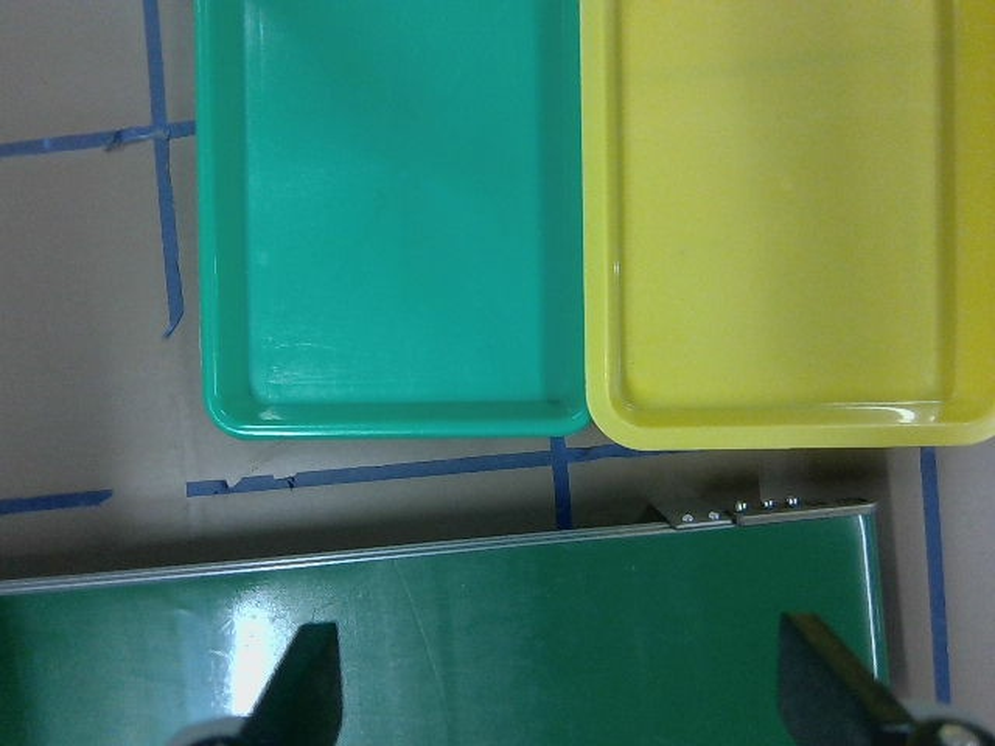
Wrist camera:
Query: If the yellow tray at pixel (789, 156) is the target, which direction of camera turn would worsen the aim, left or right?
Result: left
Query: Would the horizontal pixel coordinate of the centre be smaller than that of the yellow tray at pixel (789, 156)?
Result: yes
